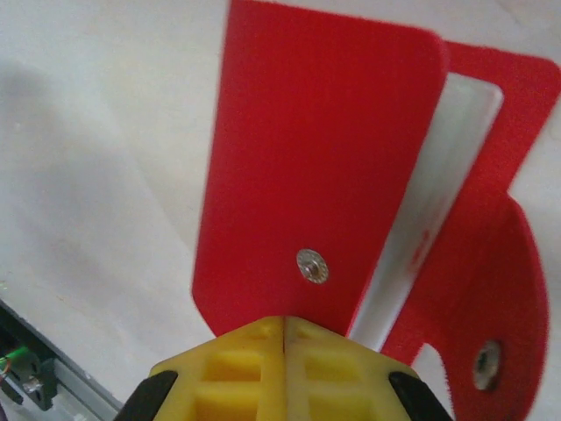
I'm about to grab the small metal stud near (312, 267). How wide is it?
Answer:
1.1 centimeters
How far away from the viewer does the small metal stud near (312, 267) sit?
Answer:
10.0 centimeters
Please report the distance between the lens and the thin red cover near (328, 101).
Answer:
8.5 centimeters
